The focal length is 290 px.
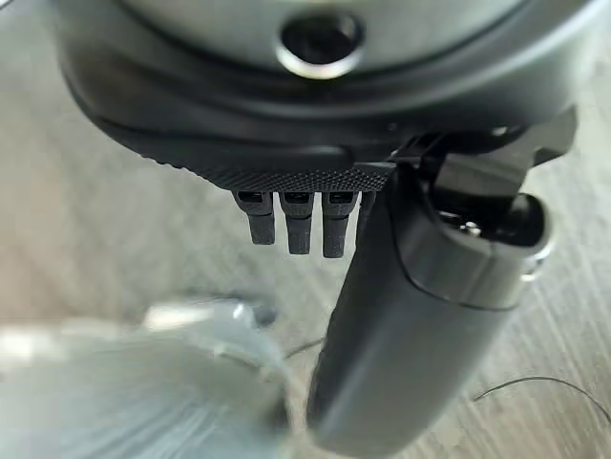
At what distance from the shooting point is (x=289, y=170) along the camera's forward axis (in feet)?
0.21

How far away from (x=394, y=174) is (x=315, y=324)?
1.919 ft

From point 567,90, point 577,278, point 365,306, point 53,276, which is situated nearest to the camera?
point 567,90

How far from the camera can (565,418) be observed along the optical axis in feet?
2.74

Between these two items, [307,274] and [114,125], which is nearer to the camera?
[114,125]

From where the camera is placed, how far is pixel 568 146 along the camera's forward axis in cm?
5.6

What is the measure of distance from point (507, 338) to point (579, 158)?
1.547ft

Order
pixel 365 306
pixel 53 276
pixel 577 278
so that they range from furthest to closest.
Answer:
pixel 577 278 → pixel 53 276 → pixel 365 306

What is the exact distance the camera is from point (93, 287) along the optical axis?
52.4cm

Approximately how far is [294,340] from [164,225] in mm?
342

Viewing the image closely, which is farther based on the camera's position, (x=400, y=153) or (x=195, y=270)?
(x=195, y=270)

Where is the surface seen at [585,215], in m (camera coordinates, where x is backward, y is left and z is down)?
(-0.725, -0.669, -0.063)

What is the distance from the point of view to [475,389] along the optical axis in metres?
0.74

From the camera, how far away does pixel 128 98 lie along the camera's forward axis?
50 millimetres

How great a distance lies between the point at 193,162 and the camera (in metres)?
0.06

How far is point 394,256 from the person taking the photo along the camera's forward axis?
6.1cm

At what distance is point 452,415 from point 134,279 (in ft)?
2.63

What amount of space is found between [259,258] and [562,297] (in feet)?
2.57

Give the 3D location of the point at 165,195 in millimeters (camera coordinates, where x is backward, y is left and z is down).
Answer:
(-525, 278, -82)

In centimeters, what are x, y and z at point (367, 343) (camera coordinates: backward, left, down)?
(-6.9, -1.1, 2.5)

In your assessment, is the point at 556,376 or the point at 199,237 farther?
the point at 556,376

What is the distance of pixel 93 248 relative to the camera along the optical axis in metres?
0.52

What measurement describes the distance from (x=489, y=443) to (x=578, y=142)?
0.80 m
